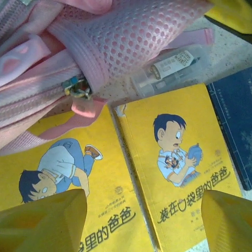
Q: Of the blue book at column 251, row 126 and the yellow book at column 183, row 173, which sits deeper in the scene? Answer in a sentence.
A: Of the two, the blue book at column 251, row 126 and the yellow book at column 183, row 173, the farther is the blue book.
Q: Please report the distance between the lens and point column 126, row 140. Answer in inches. Answer in a sentence.
A: The image puts point column 126, row 140 at a depth of 10.1 in.
Q: From where this photo was taken, how far away is point column 226, row 184 (inches)? Answer in a sentence.
A: From where the picture was taken, point column 226, row 184 is about 11.4 in away.
